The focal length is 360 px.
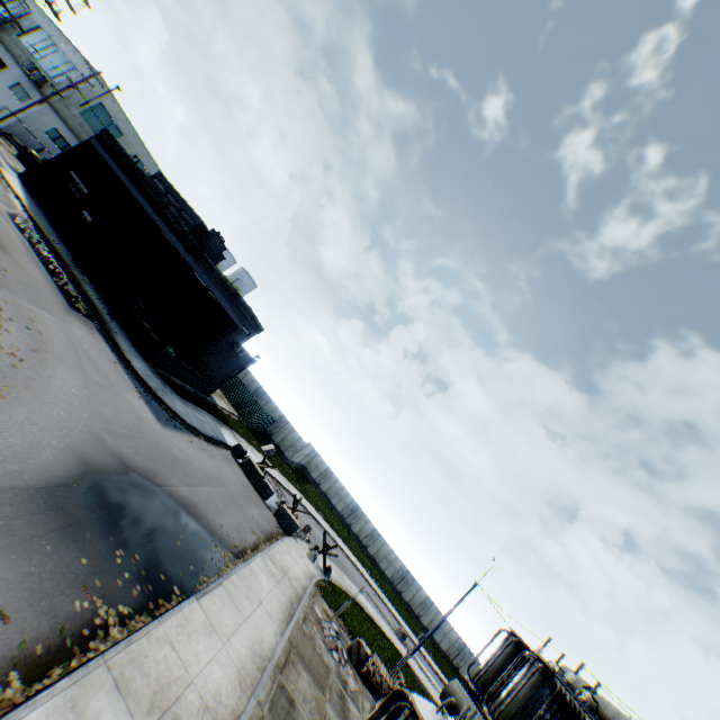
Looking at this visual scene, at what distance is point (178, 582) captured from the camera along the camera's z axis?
9992 mm

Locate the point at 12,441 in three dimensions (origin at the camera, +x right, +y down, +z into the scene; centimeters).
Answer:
(-798, 188, 828)

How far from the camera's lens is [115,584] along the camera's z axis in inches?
315

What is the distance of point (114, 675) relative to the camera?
6.27 meters

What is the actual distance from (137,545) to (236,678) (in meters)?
4.20

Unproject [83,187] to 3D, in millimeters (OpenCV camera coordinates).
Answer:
(-19887, -12434, 25922)

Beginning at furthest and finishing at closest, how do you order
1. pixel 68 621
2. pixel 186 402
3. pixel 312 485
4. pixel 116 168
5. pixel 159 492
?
pixel 312 485 → pixel 116 168 → pixel 186 402 → pixel 159 492 → pixel 68 621

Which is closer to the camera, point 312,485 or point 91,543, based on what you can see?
point 91,543

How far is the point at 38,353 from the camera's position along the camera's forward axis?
1195cm

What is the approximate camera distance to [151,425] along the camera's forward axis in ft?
52.7

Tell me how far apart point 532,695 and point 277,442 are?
116 feet

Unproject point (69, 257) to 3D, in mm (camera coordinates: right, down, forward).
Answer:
(-18504, -6550, 22906)

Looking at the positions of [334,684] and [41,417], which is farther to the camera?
[334,684]

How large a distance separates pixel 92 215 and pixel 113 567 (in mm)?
25963

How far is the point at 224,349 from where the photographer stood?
2884cm

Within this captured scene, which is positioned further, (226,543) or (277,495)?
(277,495)

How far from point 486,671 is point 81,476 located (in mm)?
17080

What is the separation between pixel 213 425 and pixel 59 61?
38.6m

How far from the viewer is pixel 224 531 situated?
49.3ft

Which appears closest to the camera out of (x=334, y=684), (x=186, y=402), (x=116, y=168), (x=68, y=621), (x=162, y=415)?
(x=68, y=621)

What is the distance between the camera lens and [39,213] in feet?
79.3

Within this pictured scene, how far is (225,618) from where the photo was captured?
10383mm

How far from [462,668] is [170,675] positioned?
179ft
